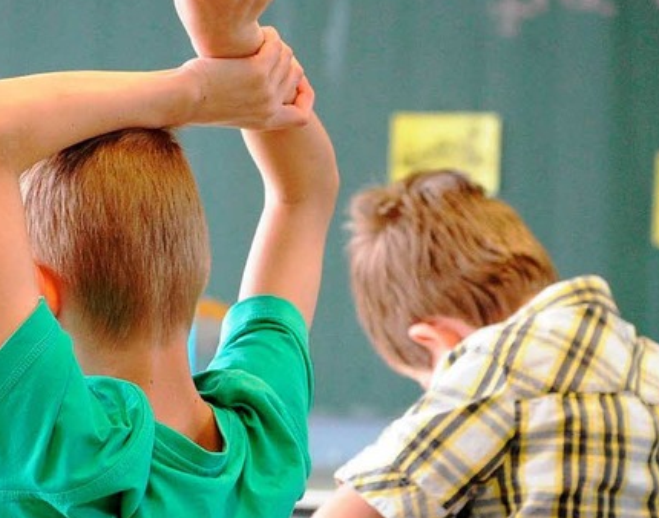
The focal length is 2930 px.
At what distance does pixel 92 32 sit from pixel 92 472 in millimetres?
3308

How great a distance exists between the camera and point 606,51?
197 inches

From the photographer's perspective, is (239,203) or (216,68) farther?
(239,203)

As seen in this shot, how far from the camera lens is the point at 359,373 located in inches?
197

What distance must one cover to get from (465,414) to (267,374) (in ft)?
1.94

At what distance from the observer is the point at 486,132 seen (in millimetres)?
5002

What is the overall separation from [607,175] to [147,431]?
320cm

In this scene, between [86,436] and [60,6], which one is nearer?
[86,436]

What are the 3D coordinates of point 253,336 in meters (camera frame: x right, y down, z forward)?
(-0.06, 0.06, 2.28)

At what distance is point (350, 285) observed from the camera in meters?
5.00

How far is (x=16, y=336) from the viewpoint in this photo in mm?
1725

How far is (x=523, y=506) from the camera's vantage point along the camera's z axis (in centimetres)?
276

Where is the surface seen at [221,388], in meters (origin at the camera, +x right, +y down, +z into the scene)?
(-0.08, 0.09, 2.14)

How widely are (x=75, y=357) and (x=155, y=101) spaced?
0.18 meters

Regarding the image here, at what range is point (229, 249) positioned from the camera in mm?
5036

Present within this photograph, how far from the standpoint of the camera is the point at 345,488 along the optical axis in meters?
2.80

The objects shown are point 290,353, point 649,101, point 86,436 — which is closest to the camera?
point 86,436

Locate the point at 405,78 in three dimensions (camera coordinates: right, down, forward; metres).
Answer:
(0.13, -0.31, 5.03)

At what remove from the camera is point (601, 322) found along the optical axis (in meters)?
2.93

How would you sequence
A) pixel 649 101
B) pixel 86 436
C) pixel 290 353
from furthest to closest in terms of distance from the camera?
pixel 649 101, pixel 290 353, pixel 86 436

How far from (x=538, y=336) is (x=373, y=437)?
7.02 ft

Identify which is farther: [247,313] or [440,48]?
[440,48]

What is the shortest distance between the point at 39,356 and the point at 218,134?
3.30m
